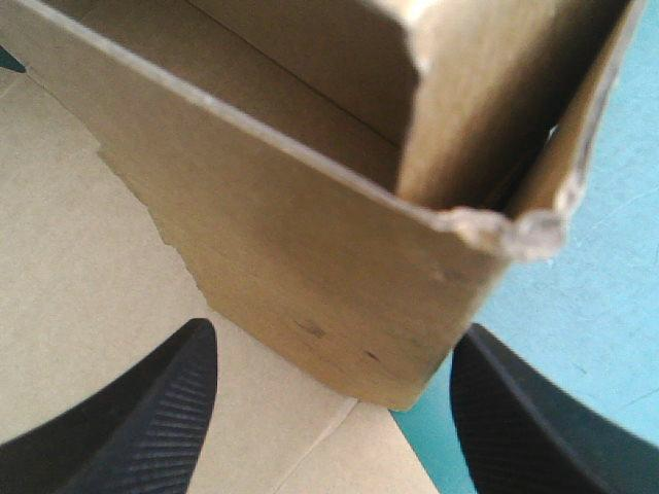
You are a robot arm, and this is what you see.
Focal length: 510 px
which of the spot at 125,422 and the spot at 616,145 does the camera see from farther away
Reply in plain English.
The spot at 616,145 is the more distant one.
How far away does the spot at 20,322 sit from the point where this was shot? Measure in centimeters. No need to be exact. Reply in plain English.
Looks like 26 centimeters.
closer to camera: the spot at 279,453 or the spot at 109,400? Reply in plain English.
The spot at 109,400, I think.
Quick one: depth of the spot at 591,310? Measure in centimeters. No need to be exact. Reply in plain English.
Maybe 23 centimeters.
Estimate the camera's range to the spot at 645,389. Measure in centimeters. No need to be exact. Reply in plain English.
Looks like 21 centimeters.
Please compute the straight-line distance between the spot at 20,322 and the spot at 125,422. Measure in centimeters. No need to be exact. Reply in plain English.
About 22 centimeters apart.
